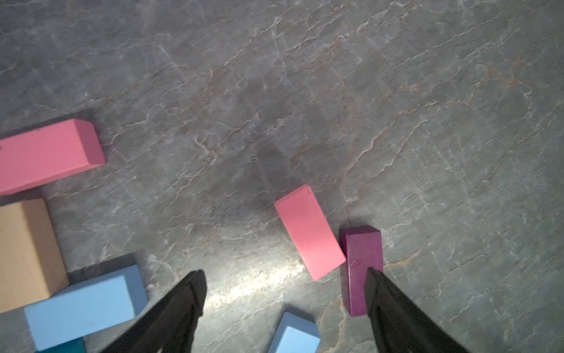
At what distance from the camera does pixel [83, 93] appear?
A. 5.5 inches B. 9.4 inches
A. 5.5 inches
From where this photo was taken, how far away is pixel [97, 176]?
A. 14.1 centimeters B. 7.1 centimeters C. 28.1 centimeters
A. 14.1 centimeters
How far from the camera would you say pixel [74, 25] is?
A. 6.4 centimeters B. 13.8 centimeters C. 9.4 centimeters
B. 13.8 centimeters
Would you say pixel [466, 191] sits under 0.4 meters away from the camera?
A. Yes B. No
A. Yes
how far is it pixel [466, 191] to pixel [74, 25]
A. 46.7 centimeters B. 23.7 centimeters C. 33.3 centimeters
C. 33.3 centimeters
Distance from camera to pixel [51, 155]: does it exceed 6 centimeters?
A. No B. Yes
B. Yes
